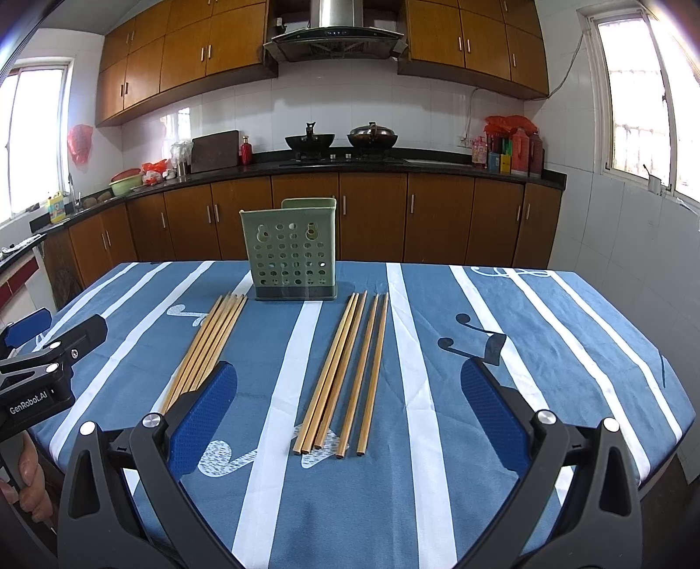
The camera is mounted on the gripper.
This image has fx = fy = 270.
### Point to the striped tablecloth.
column 547, row 349

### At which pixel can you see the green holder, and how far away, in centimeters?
column 290, row 251, 37.8 centimeters

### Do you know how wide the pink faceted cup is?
pink faceted cup not visible

